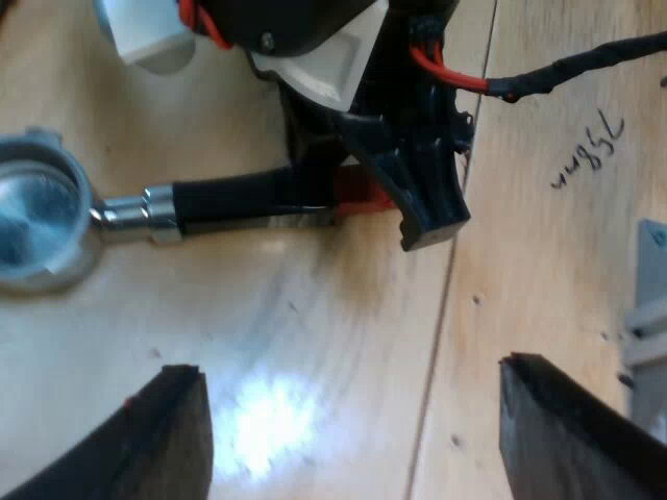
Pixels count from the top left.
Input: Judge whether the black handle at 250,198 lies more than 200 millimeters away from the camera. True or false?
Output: True
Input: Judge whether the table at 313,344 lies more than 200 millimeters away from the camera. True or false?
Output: True
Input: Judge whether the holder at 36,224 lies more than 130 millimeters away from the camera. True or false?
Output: True
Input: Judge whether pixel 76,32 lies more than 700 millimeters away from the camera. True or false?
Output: False
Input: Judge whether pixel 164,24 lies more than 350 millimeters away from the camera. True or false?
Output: False
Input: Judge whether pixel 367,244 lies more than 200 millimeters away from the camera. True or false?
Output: True
